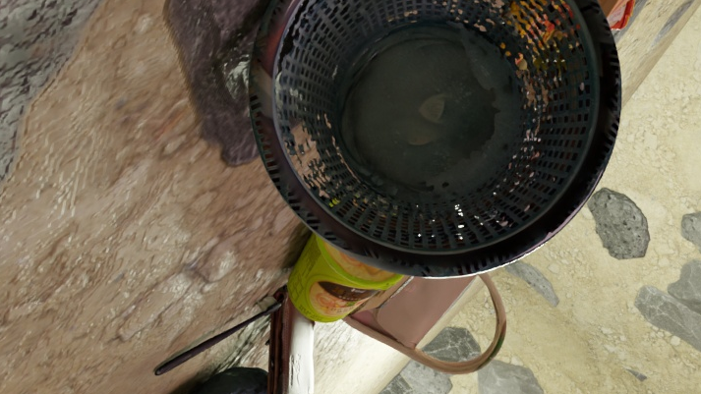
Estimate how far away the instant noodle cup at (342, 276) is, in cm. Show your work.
Edge pixels: (311, 233), (405, 278)
Actual size across the view ~ 11.3 cm
Size in pixels = sqrt((405 - 311)**2 + (278 - 233)**2) = 104 px
Focal length ~ 900 px
Depth = focal length * actual size / size in pixels = 900 * 11.3 / 104 = 97.8 cm
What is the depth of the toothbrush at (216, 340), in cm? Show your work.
Edge pixels: (155, 375), (279, 301)
Actual size across the view ~ 15.1 cm
Size in pixels = sqrt((279 - 155)**2 + (375 - 301)**2) = 144 px
Depth = focal length * actual size / size in pixels = 900 * 15.1 / 144 = 94.4 cm
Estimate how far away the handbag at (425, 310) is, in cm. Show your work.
Edge pixels: (344, 319), (506, 311)
Actual size across the view ~ 22.5 cm
Size in pixels = sqrt((506 - 344)**2 + (319 - 311)**2) = 162 px
Depth = focal length * actual size / size in pixels = 900 * 22.5 / 162 = 125.0 cm
